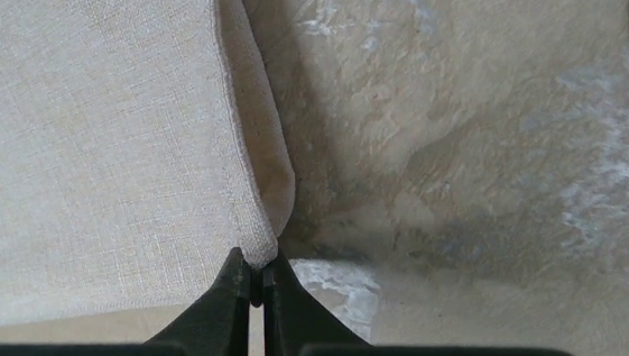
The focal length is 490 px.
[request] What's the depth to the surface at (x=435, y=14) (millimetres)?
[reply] Approx. 116 millimetres.
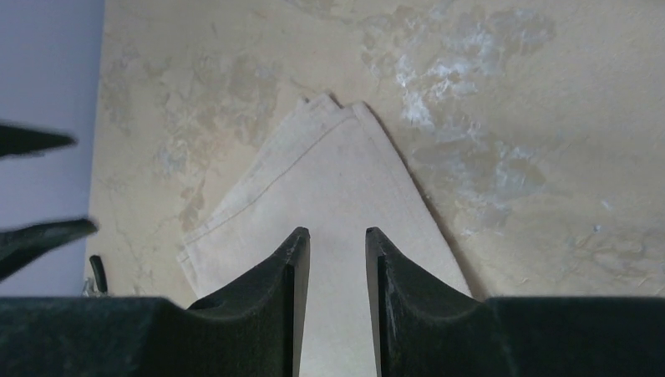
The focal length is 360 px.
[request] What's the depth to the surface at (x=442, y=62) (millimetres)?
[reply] Approx. 236 millimetres.
